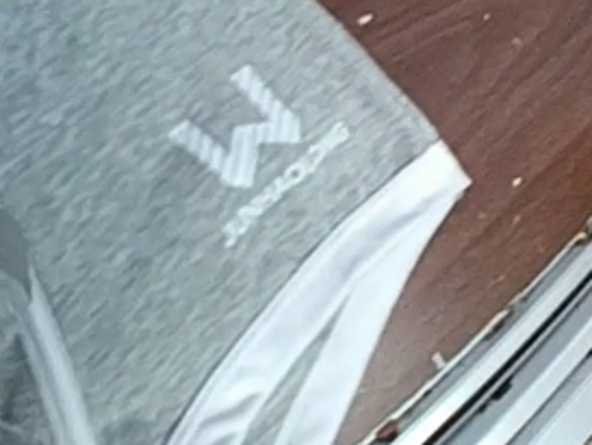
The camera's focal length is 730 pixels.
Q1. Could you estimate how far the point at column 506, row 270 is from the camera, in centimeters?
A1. 26.7 centimeters.

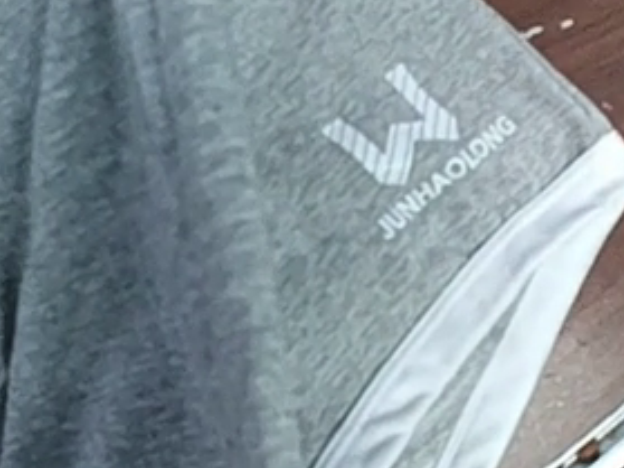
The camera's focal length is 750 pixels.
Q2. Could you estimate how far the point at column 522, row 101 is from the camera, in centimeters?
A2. 23.5 centimeters.

